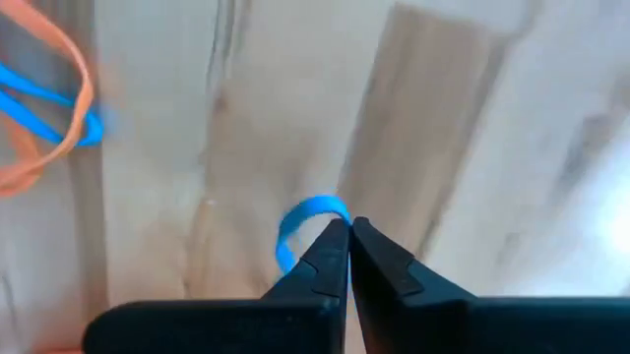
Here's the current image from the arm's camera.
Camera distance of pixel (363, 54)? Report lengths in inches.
3.9in from the camera.
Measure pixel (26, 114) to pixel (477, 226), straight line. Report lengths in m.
The distance is about 0.162m.
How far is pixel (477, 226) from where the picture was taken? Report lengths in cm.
That's 12.5cm.
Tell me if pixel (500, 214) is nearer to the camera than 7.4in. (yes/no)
yes
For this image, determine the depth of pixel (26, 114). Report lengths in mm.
101mm, roughly.
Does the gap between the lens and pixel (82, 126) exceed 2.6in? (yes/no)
yes
